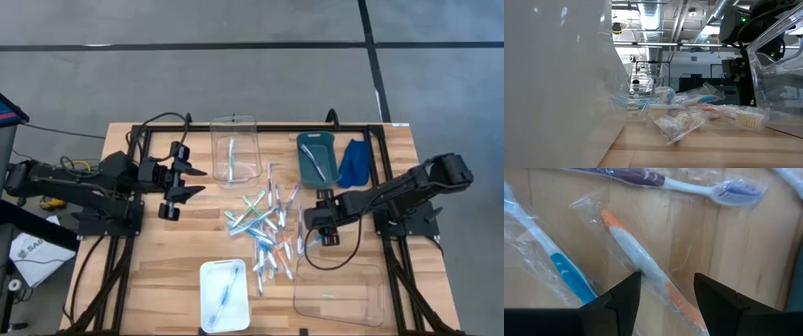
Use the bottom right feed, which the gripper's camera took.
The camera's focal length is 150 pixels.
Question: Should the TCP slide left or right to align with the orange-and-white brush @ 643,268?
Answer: left

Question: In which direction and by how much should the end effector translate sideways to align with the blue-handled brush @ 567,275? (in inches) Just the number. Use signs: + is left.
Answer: +2.6

